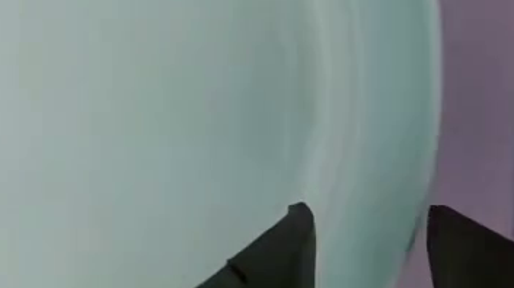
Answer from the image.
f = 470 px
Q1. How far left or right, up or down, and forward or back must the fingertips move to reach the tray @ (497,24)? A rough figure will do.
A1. Right by 3 centimetres, up by 4 centimetres, forward by 3 centimetres.

